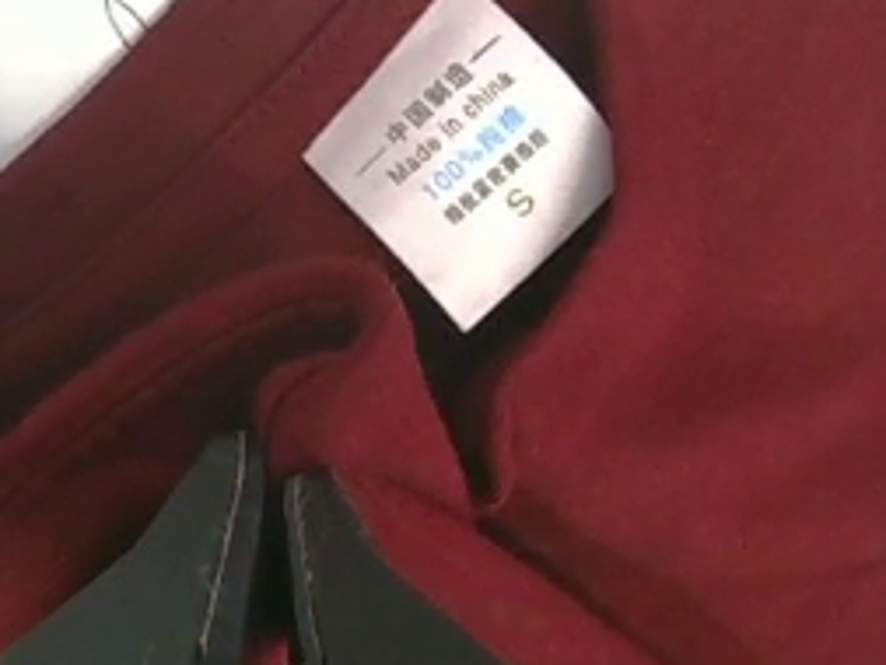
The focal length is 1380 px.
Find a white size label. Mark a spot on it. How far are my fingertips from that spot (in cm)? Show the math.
Where the fingertips would meet: pixel (264, 477), depth ≈ 14.9 cm
White size label: pixel (460, 148), depth ≈ 18.1 cm
Forward = object depth − fingertip depth = 18.1 − 14.9 = 3.2 cm
Right of the fingertips ≈ 2.6 cm
Down from the fingertips ≈ -3.9 cm
Distance = √(forward² + right² + down²) = √(3.2² + 2.6² + (-3.9)²) = 5.7 cm
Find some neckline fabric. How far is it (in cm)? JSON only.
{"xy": [831, 159], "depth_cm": 20.9}
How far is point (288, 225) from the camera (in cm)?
18.1
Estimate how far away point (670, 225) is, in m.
0.202
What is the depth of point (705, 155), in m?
0.200
